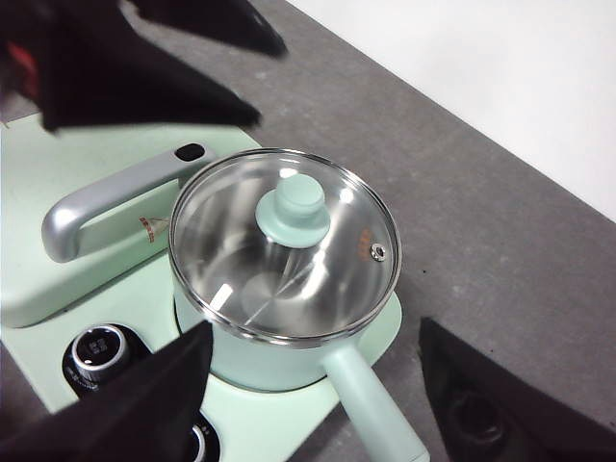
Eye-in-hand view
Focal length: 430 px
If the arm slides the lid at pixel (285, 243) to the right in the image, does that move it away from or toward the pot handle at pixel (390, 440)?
toward

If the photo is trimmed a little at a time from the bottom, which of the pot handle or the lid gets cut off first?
the pot handle

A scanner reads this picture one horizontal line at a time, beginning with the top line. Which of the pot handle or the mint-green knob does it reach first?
the mint-green knob

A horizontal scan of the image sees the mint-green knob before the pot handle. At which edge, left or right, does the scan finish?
right

